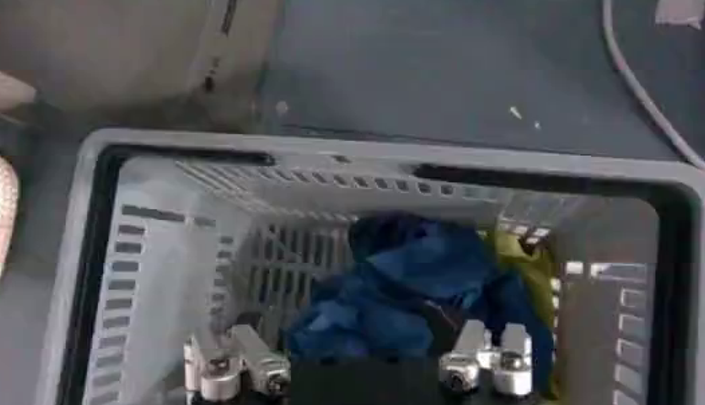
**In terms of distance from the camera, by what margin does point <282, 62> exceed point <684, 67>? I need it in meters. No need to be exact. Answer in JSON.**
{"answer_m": 0.09}

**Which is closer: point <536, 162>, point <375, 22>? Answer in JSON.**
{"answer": "point <536, 162>"}

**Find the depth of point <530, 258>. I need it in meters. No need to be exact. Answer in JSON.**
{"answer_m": 0.38}

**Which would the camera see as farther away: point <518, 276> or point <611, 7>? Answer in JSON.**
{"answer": "point <611, 7>"}

